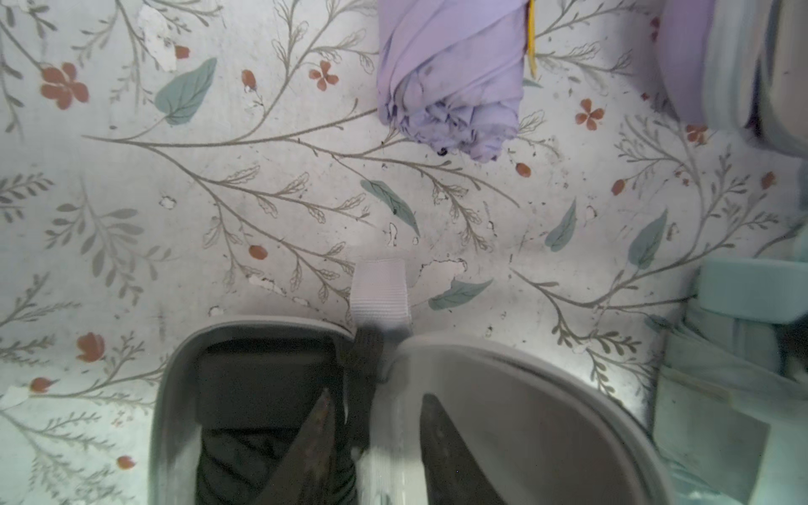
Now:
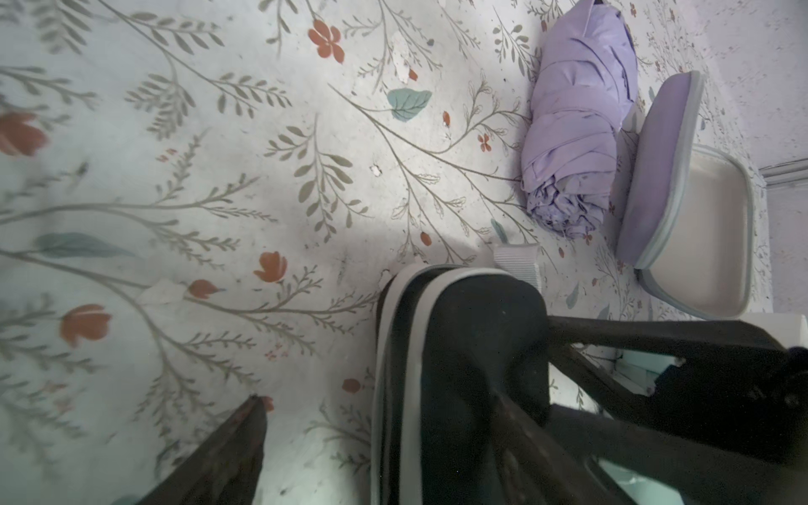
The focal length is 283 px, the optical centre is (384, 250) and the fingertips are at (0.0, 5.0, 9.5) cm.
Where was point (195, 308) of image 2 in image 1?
[41, 401]
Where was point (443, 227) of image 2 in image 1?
[281, 226]
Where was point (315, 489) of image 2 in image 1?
out of view
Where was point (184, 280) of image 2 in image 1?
[24, 383]
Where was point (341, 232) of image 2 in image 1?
[149, 288]
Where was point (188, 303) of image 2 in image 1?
[34, 399]
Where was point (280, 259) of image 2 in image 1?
[96, 338]
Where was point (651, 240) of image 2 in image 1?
[706, 77]
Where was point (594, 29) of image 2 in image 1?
out of view
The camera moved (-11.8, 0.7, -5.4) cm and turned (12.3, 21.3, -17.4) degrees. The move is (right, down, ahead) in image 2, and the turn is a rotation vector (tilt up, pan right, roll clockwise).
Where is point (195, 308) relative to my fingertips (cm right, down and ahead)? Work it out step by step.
Match in image 1: (41, 401)
Lens distortion: small
With the camera's turn undone = (41, 401) rotated by (-12.3, -21.3, 17.4) degrees = (-806, 435)
Disparity in x = -806 - 195 = -1001 px
Pixels from centre = -806 - 384 = -1190 px
Depth = (focal length * move right - pixels from centre * move ahead) / disparity = (283 * (-11.8) - (-1190) * (-5.4)) / (-1001) = (-3339.4 - 6426) / (-1001) = -9765.4 / (-1001) = 9.8 cm
Right of the camera = (x - centre x) * depth / focal length = (195 - 384) * 9.8 / 283 = -6.5 cm
Down from the camera = (y - centre y) * depth / focal length = (308 - 250) * 9.8 / 283 = 2.0 cm
From the fingertips = (right, down, depth) - fingertips = (-6.5, 2.0, 9.8) - (0.0, 5.0, 9.5) = (-6.5, -3.0, 0.3) cm
Would closing now pinch that exact spot? no
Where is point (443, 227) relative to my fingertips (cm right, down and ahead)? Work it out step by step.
Match in image 1: (281, 226)
Lens distortion: small
With the camera's turn undone = (281, 226) rotated by (-12.3, -21.3, 17.4) degrees = (145, 233)
Disparity in x = 145 - 443 = -298 px
Pixels from centre = 145 - 384 = -239 px
Depth = (focal length * move right - pixels from centre * move ahead) / disparity = (283 * (-11.8) - (-239) * (-5.4)) / (-298) = (-3339.4 - 1290.6) / (-298) = -4630 / (-298) = 15.5 cm
Right of the camera = (x - centre x) * depth / focal length = (443 - 384) * 15.5 / 283 = 3.2 cm
Down from the camera = (y - centre y) * depth / focal length = (227 - 250) * 15.5 / 283 = -1.3 cm
From the fingertips = (right, down, depth) - fingertips = (3.2, -1.3, 15.5) - (0.0, 5.0, 9.5) = (3.2, -6.3, 6.0) cm
Would closing now pinch that exact spot? no
